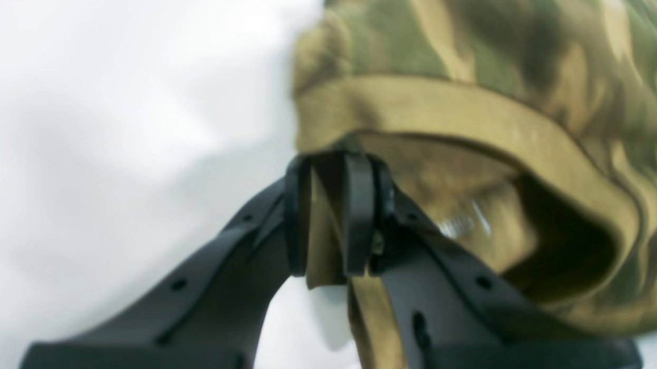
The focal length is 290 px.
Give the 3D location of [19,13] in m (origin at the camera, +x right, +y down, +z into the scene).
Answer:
(-0.179, -0.099, 0.166)

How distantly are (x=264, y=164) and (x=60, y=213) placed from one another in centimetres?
12.5

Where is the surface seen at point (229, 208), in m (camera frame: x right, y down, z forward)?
(-0.057, 0.014, 0.165)

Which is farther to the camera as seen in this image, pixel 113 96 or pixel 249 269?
pixel 113 96

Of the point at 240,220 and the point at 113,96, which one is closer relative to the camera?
the point at 240,220

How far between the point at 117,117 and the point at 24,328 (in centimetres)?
14.7

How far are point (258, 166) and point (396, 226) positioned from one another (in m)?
0.10

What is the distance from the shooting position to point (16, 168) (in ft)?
0.56

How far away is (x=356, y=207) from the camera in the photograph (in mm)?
86

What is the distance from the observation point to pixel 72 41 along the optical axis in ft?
0.55

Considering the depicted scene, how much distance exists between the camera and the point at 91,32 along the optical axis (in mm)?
167

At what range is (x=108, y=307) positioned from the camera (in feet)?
0.57

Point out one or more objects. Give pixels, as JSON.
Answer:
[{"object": "neck band", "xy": [466, 118]}]

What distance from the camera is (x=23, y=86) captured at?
16.8cm

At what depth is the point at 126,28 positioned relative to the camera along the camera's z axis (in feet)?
0.55

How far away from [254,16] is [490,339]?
0.18 metres

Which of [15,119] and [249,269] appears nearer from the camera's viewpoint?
[249,269]

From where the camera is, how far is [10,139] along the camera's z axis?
16.9 cm
